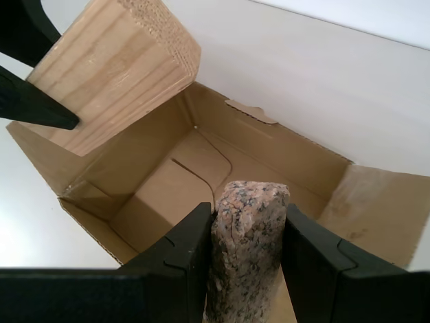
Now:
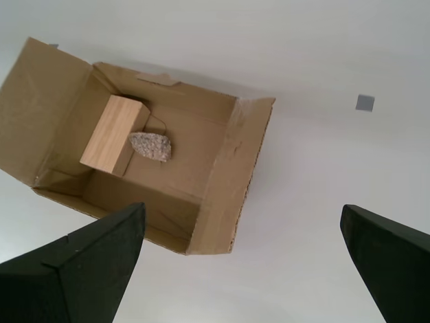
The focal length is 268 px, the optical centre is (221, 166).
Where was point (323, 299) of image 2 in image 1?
out of view
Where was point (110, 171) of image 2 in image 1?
[154, 204]
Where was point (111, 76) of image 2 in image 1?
[190, 96]
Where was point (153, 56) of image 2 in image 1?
[237, 89]
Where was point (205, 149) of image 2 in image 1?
hidden
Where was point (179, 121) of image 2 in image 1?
[249, 168]
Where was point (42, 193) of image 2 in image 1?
[66, 207]
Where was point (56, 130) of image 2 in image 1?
[111, 138]
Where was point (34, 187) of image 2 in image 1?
[61, 198]
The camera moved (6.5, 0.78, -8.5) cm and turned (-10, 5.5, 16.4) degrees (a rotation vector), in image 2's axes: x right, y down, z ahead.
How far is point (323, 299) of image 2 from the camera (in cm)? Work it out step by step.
In image 1: out of view, so can't triangulate
Estimated depth ≈ 36.5 cm
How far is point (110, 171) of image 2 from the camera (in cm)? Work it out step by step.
In image 1: (154, 204)
Lens distortion: small
Corrected for the turn = (154, 204) rotated by (10, -5.5, -16.4) degrees = (135, 179)
Disparity in x = 135 − 110 = 25 px
Pixels from centre = 135 − 221 = -86 px
Depth = (focal length × move right − pixels from centre × move ahead) ÷ disparity = (268 × 6.5 − (-86) × (-8.5)) ÷ 25 = (1742 − 731) ÷ 25 = 1011 ÷ 25 = 40.4 cm
